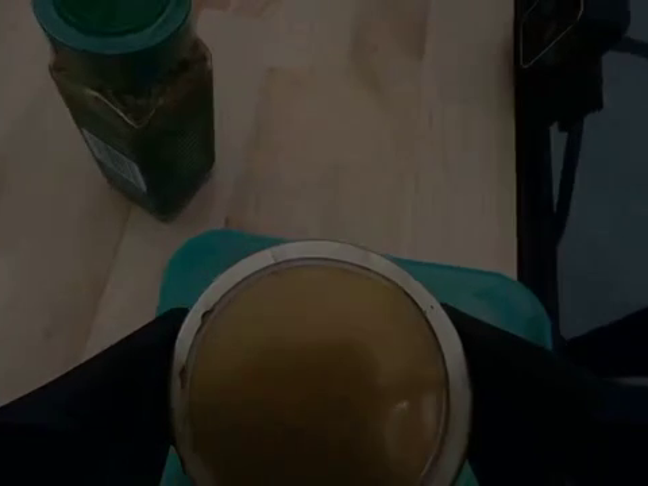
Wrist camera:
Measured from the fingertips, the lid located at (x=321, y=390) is 0.031 m away.
